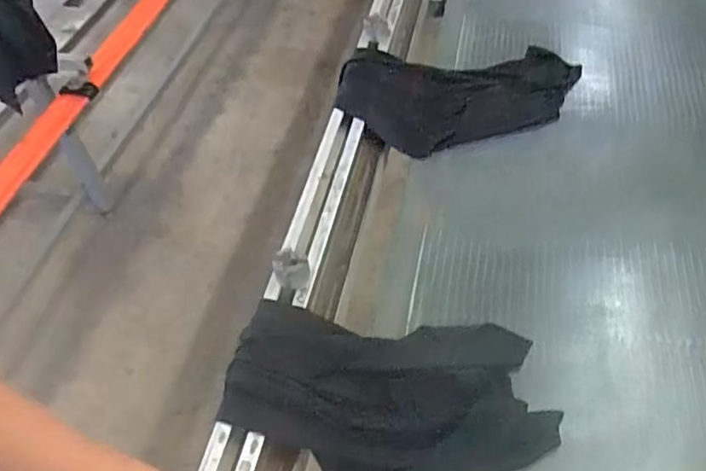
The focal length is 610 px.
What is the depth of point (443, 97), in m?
0.902
